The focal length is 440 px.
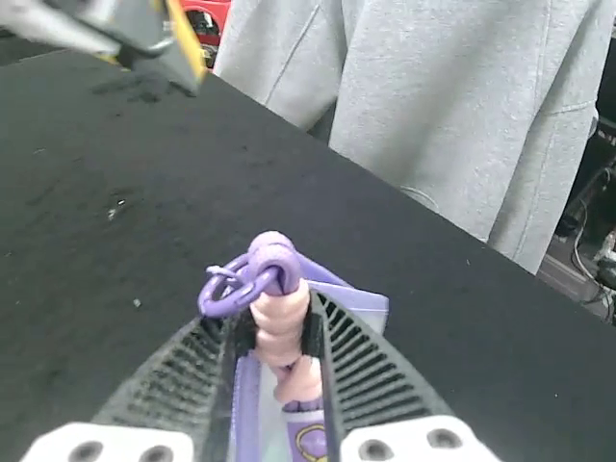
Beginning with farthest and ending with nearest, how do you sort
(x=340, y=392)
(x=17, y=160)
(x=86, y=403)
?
(x=17, y=160) > (x=86, y=403) > (x=340, y=392)

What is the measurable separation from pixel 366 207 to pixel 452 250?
0.089m

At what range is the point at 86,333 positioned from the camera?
1.037 ft

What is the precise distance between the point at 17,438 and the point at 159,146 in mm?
266

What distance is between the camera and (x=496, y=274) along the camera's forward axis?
39.3 cm

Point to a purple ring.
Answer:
(227, 290)

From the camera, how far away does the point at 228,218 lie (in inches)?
15.41

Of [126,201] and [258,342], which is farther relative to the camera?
[126,201]

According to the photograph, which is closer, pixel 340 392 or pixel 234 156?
pixel 340 392

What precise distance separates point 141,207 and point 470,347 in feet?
0.986

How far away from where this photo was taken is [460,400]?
324mm

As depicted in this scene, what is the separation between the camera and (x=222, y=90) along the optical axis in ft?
1.608

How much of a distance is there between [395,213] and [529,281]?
133 millimetres

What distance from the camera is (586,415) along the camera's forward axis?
1.078 feet

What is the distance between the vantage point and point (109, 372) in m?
0.303

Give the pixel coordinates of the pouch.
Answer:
[361, 303]

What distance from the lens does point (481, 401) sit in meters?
0.326

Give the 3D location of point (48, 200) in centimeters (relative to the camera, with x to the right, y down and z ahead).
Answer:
(-21.9, -2.1, 37.8)

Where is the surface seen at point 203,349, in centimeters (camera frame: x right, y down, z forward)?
(-2.3, 2.9, 10.1)
